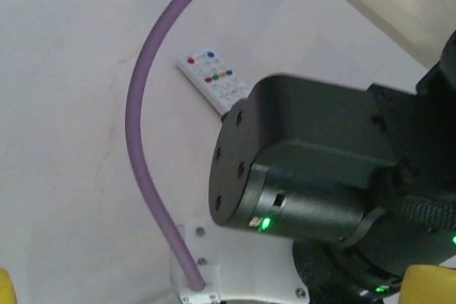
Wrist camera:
Operator: How far is the white remote control at (x=217, y=81) in front of your fingers, counting only the direction they point?
[A] 22 centimeters
[B] 60 centimeters
[C] 37 centimeters
Robot: C
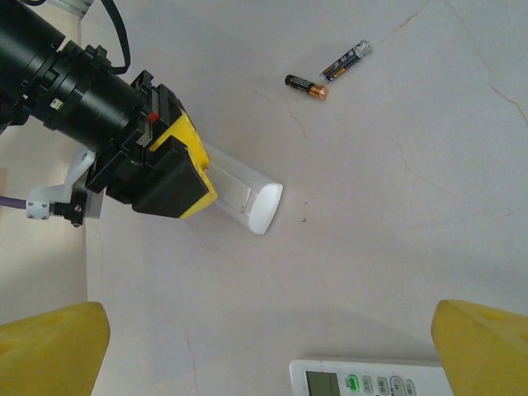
Operator: How far is the battery at (x=361, y=49) in front of your fingers, counting only the direction they point?
[A] 38 centimeters
[B] 5 centimeters
[C] 10 centimeters
[D] 20 centimeters
Robot: D
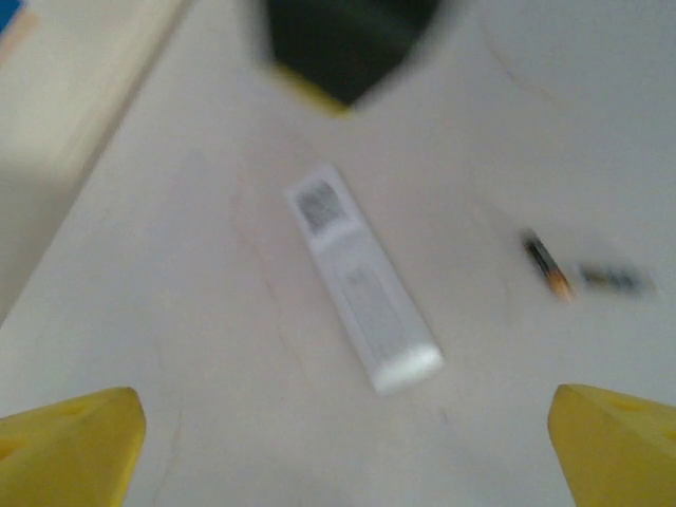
Operator: How far is the white remote control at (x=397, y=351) in front of your fingers, counting only the direction they point?
[A] 21 centimeters
[B] 30 centimeters
[C] 15 centimeters
Robot: C
